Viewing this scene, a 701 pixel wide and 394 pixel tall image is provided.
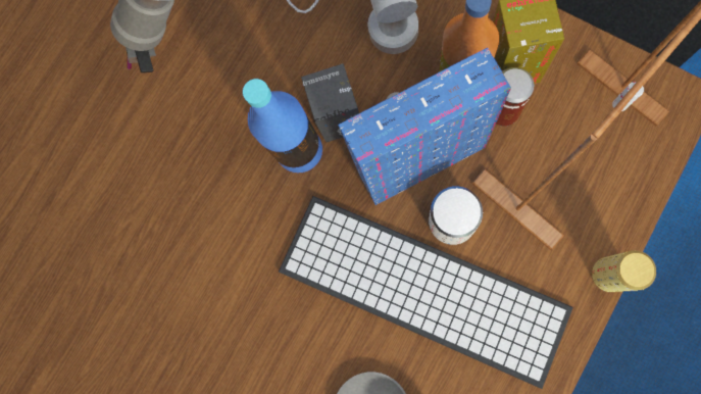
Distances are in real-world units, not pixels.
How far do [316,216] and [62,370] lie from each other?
457 millimetres

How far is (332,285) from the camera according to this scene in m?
1.030

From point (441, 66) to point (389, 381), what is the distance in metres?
0.473

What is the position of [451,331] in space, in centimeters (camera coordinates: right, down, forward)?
(15.2, 20.1, 100.2)

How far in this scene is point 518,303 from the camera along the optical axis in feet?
3.286

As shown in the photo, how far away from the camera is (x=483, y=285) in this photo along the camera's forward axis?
100.8cm

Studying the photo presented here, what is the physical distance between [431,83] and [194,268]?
515 mm

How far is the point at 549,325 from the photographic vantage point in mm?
989

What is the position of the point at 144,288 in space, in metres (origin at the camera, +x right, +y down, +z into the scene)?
(-0.323, 0.143, 1.075)

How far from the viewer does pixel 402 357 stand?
1019mm

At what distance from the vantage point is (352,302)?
1.026m

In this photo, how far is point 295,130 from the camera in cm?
89.1

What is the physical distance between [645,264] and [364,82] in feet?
1.683

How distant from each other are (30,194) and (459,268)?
70.3cm

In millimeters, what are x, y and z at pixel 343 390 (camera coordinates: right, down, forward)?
(-10, 287, 1002)

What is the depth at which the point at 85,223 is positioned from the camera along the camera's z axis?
3.613 feet

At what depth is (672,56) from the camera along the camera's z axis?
59.26 inches
